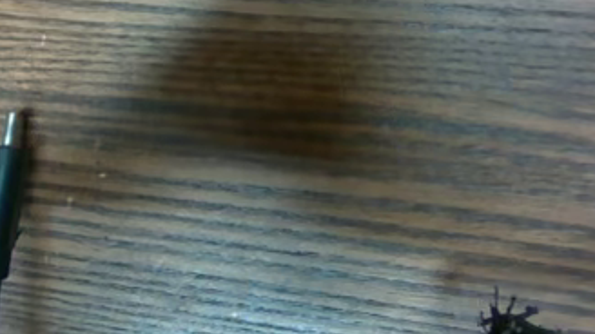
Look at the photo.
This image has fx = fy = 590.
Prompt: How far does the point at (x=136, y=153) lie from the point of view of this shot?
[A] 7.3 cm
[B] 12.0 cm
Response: [B]

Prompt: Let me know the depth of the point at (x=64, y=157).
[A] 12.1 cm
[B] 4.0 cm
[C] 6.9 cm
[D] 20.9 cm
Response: [A]

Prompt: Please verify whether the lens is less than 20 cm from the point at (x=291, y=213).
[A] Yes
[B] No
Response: [A]

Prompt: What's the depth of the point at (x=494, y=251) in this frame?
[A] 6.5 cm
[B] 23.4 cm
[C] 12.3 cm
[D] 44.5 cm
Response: [C]

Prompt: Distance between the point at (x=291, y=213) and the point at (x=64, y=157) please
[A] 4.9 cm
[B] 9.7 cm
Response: [A]

